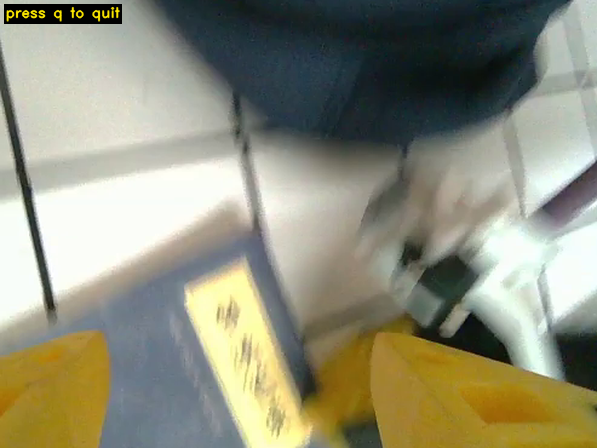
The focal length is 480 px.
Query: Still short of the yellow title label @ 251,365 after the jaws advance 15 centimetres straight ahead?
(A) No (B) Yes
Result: (A)
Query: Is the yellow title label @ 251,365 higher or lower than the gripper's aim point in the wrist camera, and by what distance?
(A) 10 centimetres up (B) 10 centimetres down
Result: (B)
